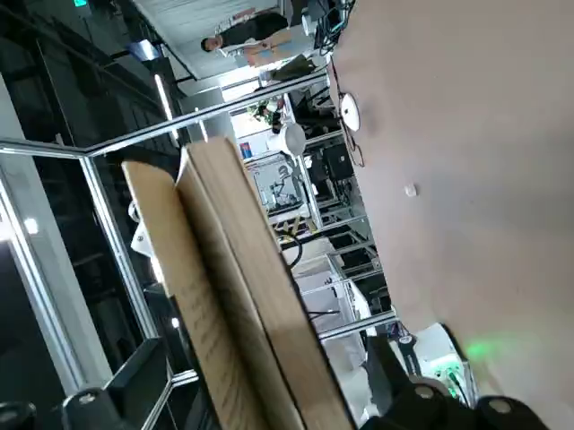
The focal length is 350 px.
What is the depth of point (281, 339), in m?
0.131
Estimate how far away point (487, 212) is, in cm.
60.9
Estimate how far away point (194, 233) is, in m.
0.160
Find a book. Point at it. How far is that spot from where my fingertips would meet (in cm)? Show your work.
Where the fingertips would meet: at (269, 338), depth ≈ 15.6 cm
Book: at (265, 369), depth ≈ 13.5 cm
Forward = object depth − fingertip depth = 13.5 − 15.6 = -2.1 cm
Right of the fingertips ≈ 0.0 cm
Down from the fingertips ≈ 0.5 cm
Straight-line distance = √(forward² + right² + down²) = √((-2.1)² + 0.0² + 0.5²) = 2.2 cm
